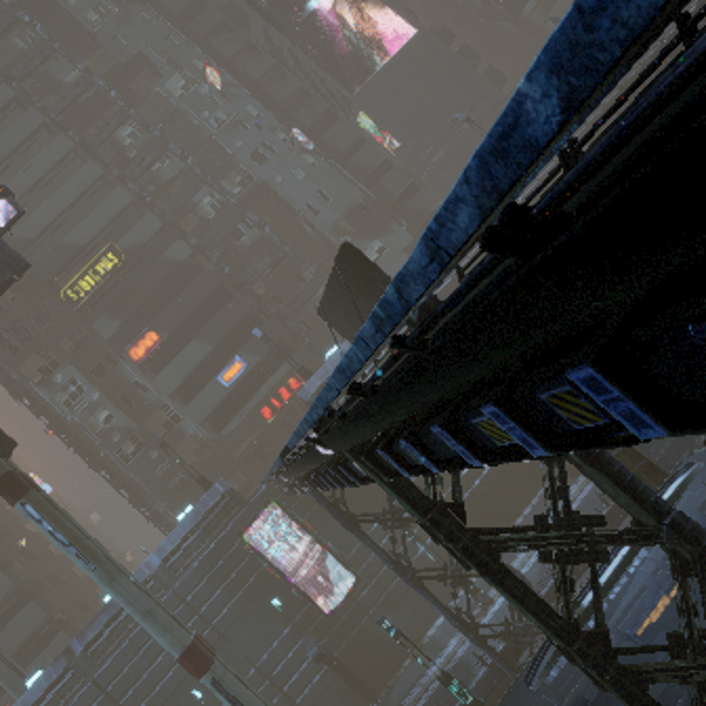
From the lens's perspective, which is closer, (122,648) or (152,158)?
(122,648)

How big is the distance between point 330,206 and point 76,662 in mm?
37166

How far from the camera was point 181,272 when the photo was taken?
48.8m

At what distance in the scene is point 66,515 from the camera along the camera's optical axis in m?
24.3

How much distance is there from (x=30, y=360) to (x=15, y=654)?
20631 millimetres

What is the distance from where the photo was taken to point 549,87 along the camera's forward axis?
131 centimetres

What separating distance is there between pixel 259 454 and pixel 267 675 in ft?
58.3

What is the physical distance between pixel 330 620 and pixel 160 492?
1696cm

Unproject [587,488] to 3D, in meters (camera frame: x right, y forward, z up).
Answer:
(11.38, 33.92, -6.80)

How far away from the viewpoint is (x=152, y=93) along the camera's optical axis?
54437mm

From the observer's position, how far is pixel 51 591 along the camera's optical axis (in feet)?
160

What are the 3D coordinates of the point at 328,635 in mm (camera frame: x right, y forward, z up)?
(-1405, 35449, -15287)

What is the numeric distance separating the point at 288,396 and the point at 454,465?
43589mm

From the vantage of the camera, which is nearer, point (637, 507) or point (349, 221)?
point (637, 507)

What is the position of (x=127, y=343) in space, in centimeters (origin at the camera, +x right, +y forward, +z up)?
(-1630, 4700, 56)

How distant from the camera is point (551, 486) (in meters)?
12.0

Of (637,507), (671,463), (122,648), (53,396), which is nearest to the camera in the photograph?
(637,507)

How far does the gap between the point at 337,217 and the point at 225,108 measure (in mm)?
12857

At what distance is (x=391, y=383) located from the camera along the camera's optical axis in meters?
5.53

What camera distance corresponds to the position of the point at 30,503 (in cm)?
2291

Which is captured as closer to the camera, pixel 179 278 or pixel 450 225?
pixel 450 225

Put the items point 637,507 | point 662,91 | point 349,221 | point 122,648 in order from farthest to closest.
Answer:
point 349,221 > point 122,648 > point 637,507 > point 662,91

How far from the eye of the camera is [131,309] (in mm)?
47235
